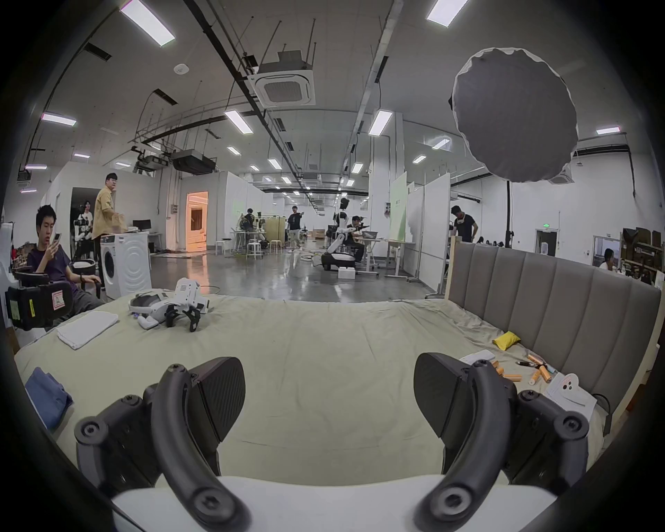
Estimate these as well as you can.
Q: How far into the scene is point (192, 200), counting from the camera?
A: The camera is 19.3 feet from point (192, 200).
Q: I want to know how far point (223, 229) is from the camera.
A: It's 19.7 feet away.
Q: Which would the camera see as farther away: point (454, 298) or point (313, 113)?
A: Point (313, 113), by depth.
Q: Find the distance between point (401, 372) and the camera.
A: It's 1.5 feet away.
Q: How much distance separates the camera from point (253, 422)?
A: Around 0.9 feet.
Q: What's the camera's distance to point (270, 188)?
A: Maybe 22.1 feet.
Q: Estimate how far point (223, 229) lies from point (270, 188) in the physical scene.
A: Around 7.5 feet, point to point.
Q: Point (313, 113) to point (253, 422), how far?
A: It comes to 23.7 feet.
